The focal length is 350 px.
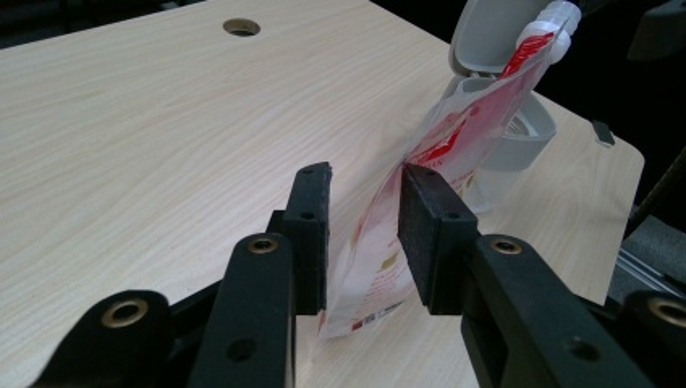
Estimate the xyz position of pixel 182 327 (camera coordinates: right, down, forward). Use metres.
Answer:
(-0.030, 0.025, 0.065)

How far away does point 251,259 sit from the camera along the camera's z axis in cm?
6.9

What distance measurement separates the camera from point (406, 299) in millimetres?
273

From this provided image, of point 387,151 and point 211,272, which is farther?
point 387,151

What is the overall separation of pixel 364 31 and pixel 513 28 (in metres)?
0.287

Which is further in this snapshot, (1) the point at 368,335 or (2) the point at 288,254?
(1) the point at 368,335

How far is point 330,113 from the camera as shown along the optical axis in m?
0.396

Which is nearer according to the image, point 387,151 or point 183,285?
point 183,285

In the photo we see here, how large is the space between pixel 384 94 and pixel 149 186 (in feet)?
0.930

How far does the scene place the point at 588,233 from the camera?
0.356 meters

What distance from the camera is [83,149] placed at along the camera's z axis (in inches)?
11.88

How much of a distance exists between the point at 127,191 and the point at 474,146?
0.270 metres

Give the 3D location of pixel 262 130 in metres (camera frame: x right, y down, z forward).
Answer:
(-0.081, -0.065, 0.358)

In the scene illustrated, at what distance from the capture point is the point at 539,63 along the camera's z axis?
0.441ft

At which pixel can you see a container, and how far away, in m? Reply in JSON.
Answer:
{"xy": [512, 141], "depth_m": 0.262}

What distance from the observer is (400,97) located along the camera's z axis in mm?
441

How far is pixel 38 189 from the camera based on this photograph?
270 millimetres

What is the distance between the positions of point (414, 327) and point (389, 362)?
0.111 ft
